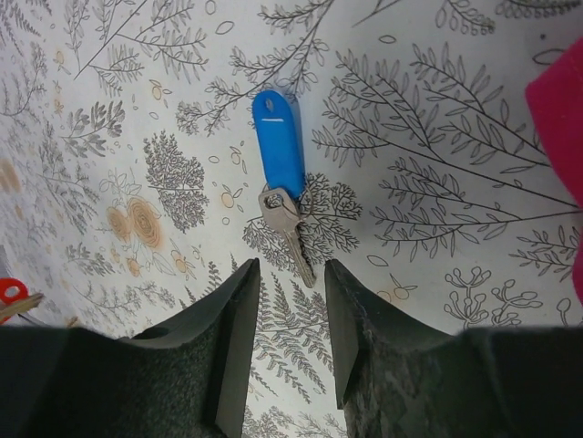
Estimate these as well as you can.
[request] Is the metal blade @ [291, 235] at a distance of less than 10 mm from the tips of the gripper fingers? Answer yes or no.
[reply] No.
